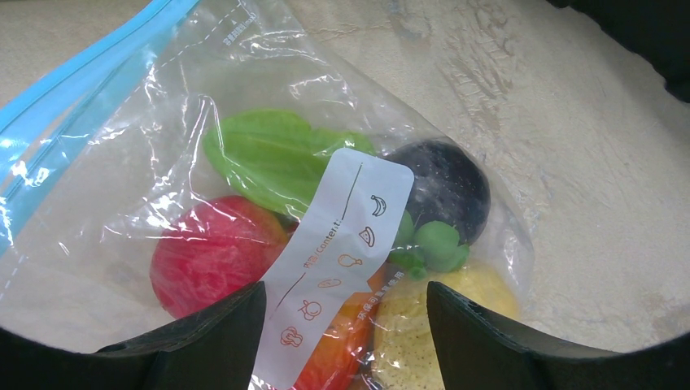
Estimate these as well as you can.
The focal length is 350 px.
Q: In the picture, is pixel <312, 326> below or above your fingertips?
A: below
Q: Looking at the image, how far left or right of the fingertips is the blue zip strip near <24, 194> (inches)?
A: left: 7.8in
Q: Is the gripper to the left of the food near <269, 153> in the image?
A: no
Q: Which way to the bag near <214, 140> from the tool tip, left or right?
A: left
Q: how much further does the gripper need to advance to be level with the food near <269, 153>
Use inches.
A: 2.6in
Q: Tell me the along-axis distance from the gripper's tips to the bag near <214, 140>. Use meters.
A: 0.074m
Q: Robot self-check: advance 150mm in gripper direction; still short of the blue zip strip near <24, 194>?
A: no
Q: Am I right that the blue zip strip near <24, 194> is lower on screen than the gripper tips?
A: no
